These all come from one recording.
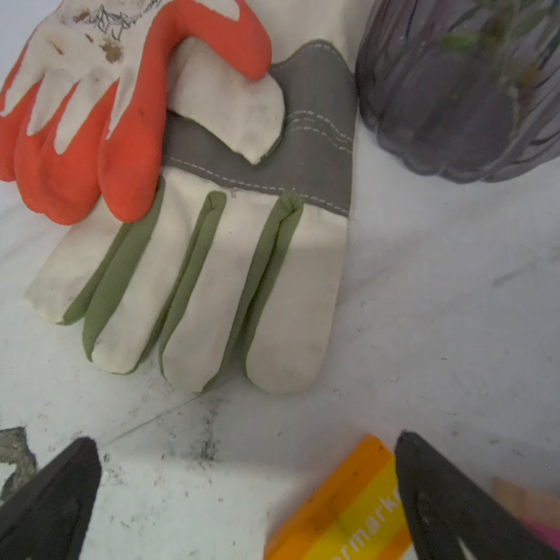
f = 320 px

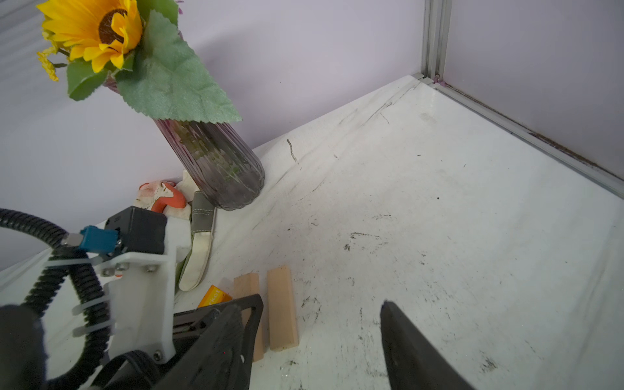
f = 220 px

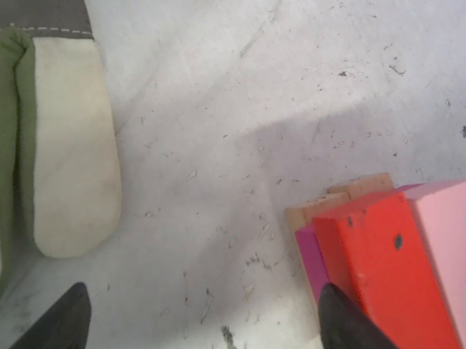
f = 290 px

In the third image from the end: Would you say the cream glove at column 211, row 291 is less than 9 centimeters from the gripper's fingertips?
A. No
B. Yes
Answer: B
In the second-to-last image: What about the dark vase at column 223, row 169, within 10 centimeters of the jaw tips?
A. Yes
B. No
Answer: B
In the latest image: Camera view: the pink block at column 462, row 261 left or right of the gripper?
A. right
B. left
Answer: A
